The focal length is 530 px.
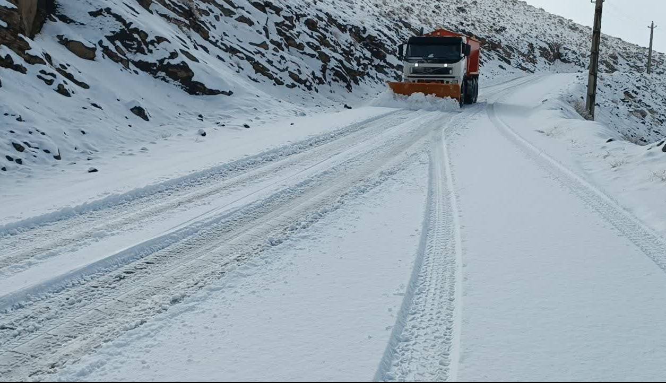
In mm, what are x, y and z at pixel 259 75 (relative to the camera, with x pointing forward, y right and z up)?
(18031, -2500, 3930)

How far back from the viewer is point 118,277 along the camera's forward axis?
4.38 m

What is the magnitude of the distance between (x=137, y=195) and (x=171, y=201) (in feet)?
1.79

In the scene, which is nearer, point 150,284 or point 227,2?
point 150,284

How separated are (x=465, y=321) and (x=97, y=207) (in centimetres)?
454

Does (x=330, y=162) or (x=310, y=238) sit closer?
(x=310, y=238)

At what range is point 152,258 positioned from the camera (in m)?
4.76

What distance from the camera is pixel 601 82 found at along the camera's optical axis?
31.8 metres

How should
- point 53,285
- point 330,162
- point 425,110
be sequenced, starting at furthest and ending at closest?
point 425,110, point 330,162, point 53,285

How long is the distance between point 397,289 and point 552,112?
536 inches

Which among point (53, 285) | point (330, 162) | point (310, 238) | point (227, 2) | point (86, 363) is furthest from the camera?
point (227, 2)

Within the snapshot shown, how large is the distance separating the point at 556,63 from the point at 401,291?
58803 millimetres

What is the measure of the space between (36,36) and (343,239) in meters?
10.1

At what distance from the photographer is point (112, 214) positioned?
5.98 metres

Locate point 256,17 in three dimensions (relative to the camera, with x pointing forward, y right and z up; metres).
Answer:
(20.81, -2.99, 6.82)

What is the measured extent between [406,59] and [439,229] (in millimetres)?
14487

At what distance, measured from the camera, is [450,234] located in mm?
5414

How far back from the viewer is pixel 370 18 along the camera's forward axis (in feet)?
108

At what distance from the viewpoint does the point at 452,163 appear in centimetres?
877

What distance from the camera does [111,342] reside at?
335 cm

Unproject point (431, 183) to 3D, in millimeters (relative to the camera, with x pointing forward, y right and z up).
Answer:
(7473, 1379, 116)

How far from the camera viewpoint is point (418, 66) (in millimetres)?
18781
